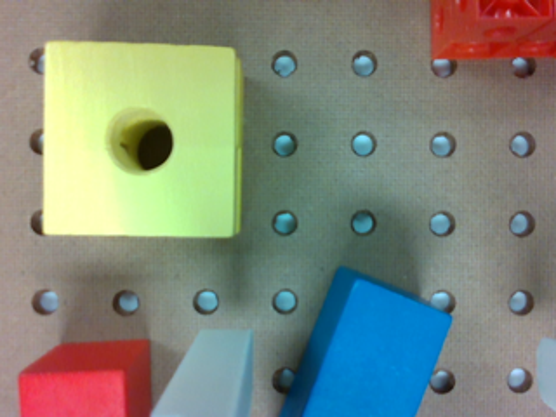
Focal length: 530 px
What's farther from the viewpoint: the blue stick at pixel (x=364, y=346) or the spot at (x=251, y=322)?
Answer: The spot at (x=251, y=322)
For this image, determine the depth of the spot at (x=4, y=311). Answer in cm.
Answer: 17.0 centimetres
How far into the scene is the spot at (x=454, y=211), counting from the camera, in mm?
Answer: 172 millimetres
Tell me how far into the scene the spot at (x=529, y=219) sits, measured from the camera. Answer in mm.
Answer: 173 millimetres
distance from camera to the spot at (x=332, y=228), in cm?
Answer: 17.1 centimetres
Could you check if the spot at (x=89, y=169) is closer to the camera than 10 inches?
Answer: Yes
